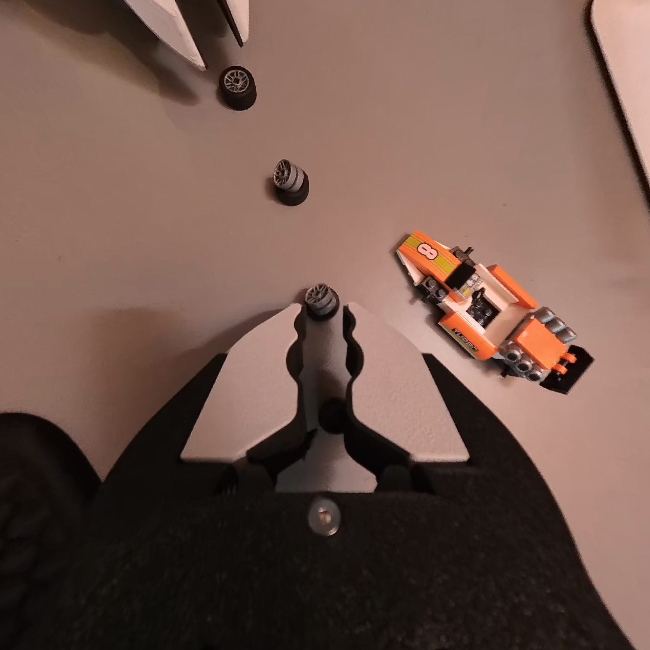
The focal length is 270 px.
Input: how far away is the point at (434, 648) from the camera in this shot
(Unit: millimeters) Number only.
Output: 36
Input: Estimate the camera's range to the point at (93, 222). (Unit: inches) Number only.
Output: 6.4
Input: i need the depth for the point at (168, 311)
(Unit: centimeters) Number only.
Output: 16.1
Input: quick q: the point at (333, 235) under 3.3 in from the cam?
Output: No
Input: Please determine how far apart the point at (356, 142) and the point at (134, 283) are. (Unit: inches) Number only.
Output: 6.4
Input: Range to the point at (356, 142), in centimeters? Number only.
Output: 17.5
